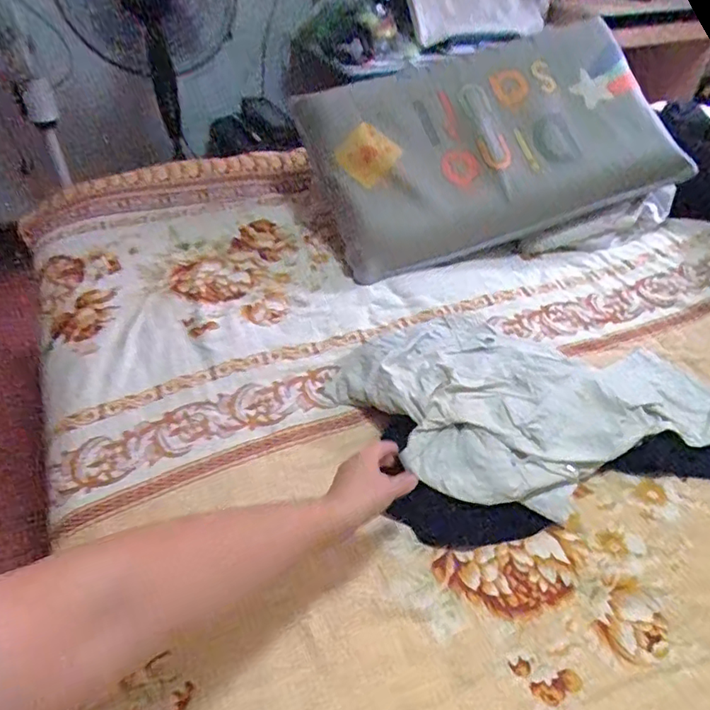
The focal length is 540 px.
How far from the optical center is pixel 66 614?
1.000ft

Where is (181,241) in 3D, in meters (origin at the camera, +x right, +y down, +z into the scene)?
(-0.319, -0.208, 0.997)

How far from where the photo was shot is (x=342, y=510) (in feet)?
1.639

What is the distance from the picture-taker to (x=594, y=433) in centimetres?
66.6

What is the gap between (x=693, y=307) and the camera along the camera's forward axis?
0.907 meters

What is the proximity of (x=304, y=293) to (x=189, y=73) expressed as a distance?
1.007 metres

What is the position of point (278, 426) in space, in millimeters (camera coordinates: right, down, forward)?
(-101, 94, 714)

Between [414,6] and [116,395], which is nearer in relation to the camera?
[116,395]

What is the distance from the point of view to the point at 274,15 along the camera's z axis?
70.34 inches

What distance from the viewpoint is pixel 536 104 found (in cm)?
100.3

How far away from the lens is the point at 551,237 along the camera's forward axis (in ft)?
3.246

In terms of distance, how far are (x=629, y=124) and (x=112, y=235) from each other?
977mm

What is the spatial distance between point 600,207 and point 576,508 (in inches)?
23.65

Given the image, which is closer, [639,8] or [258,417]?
[258,417]

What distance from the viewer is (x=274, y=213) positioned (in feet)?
3.550

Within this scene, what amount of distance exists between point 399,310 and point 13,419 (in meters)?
0.587

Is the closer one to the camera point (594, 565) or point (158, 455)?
point (594, 565)

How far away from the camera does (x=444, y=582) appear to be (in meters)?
0.579

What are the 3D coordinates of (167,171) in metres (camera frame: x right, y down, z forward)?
(-0.369, -0.362, 1.072)

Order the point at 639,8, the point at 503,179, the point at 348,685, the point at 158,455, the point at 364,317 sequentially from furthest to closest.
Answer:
the point at 639,8 → the point at 503,179 → the point at 364,317 → the point at 158,455 → the point at 348,685

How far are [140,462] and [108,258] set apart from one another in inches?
15.95

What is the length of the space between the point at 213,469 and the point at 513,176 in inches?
27.95

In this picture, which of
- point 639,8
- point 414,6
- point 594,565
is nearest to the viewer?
point 594,565
